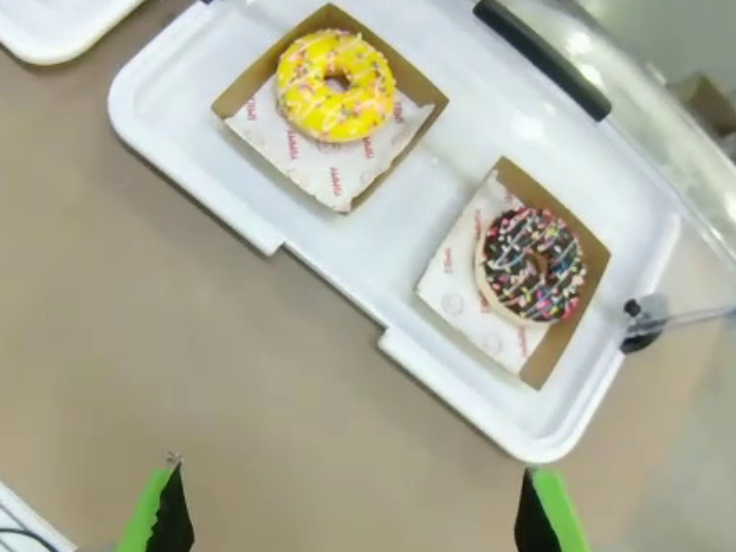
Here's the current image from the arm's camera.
[request] Next, the distance between the spot at (x=689, y=539) and the yellow donut at (x=338, y=83). Use centimetres.
[reply] 166.0
[request] Kindly provide the distance between the dark sprinkled donut at (x=531, y=262) and the spot at (x=49, y=395). Use centimetres.
[reply] 37.6
[request] What's the depth of the yellow donut at (x=338, y=83) in this frame (centimetres)?
[reply] 48.2
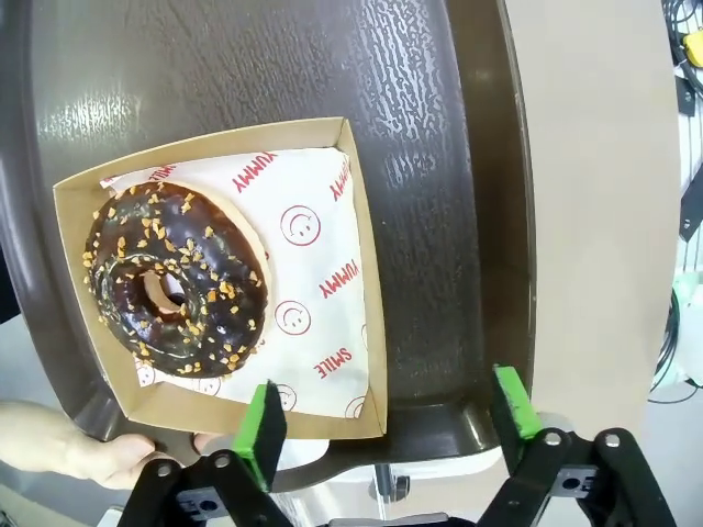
[request] Next, the distance between the spot at (x=345, y=377) and the donut at (x=177, y=289). Use centimetres.
[reply] 7.9
[request] Kindly provide the distance between the spot at (x=607, y=77) and the spot at (x=559, y=255). Use centimetres.
[reply] 20.8
[request] What's the depth of the donut at (x=177, y=289) in this frame (centimetres)?
[reply] 15.5
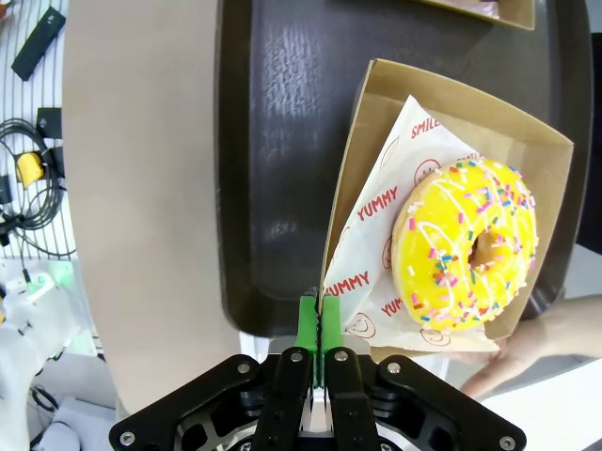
[request] Next, the distance between the spot at (x=150, y=194) and the spot at (x=360, y=233). Use centimetres.
[reply] 35.6
[request] Kindly provide the distance between the spot at (x=32, y=108) and the spot at (x=49, y=202). Use centimetres.
[reply] 19.5
[request] What's the depth of the spot at (x=576, y=367) in this frame (centimetres)?
[reply] 63.4
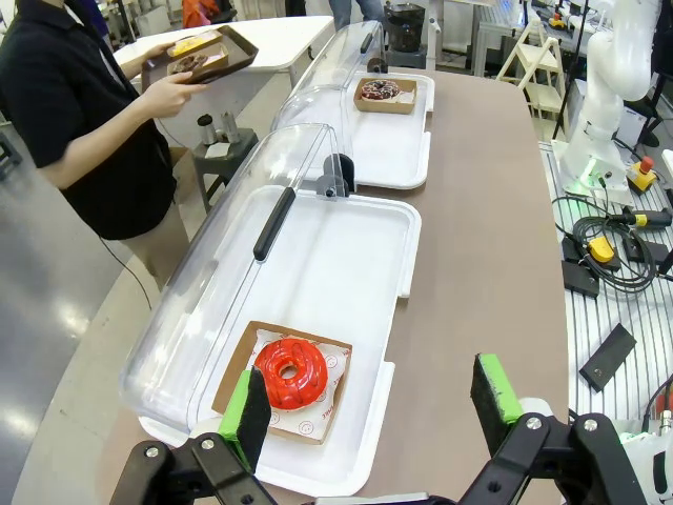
[request] Next, the distance between the sprinkled donut at (x=382, y=92) and the red donut at (x=290, y=371). Use centimetres.
[reply] 66.3
[request] Kindly provide the distance between the spot at (x=28, y=227) and the spot at (x=523, y=287). Use centimetres.
[reply] 287.9
[request] What's the depth of the sprinkled donut at (x=382, y=92) in this frame (centimetres)?
[reply] 82.7
